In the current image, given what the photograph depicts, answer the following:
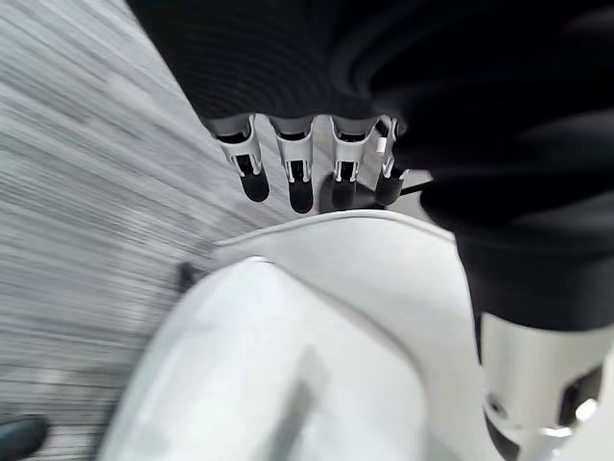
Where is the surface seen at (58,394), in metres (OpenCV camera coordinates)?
(-0.424, 0.243, 0.497)

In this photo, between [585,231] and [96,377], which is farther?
[96,377]

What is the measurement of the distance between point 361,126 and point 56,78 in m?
0.71

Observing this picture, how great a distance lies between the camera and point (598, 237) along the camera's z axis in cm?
5.1

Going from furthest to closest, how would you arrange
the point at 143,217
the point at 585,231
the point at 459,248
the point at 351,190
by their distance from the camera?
1. the point at 143,217
2. the point at 351,190
3. the point at 459,248
4. the point at 585,231

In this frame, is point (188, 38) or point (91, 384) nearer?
point (188, 38)

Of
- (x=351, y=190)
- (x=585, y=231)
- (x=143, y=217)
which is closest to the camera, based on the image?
(x=585, y=231)

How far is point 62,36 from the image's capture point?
1.871 feet

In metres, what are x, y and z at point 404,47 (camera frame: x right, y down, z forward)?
(0.016, -0.035, 0.053)

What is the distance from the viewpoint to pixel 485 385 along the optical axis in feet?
0.27

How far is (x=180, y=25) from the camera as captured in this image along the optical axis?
0.200 feet

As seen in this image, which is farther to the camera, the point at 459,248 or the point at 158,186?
the point at 158,186

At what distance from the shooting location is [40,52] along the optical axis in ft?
1.78

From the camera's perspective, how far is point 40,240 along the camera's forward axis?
0.49 m

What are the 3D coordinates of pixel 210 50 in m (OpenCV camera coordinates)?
(-0.022, -0.043, 0.065)

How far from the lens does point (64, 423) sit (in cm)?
50.0

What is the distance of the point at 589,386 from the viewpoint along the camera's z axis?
66 mm

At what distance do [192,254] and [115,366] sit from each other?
0.834 ft

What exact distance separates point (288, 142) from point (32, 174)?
0.57m

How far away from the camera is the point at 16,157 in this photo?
484mm

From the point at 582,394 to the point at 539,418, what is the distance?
12 millimetres

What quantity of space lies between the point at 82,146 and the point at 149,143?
0.12 meters

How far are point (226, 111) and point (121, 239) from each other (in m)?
0.60
